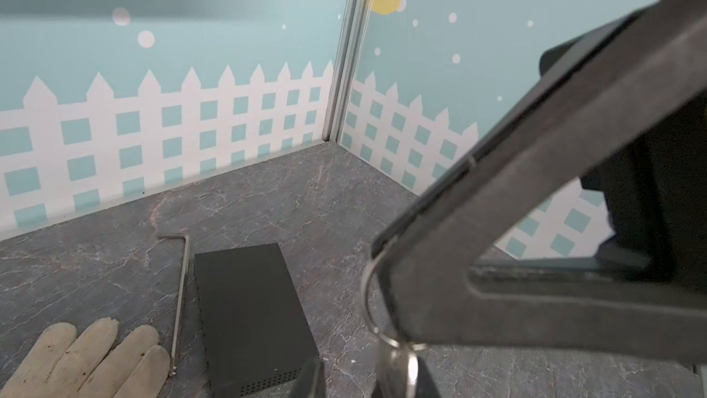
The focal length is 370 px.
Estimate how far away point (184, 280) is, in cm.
42.4
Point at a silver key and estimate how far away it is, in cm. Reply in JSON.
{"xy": [397, 361], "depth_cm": 7.3}
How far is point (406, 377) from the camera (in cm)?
7.2
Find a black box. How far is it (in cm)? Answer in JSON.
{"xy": [254, 322], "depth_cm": 37.6}
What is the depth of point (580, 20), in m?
0.529
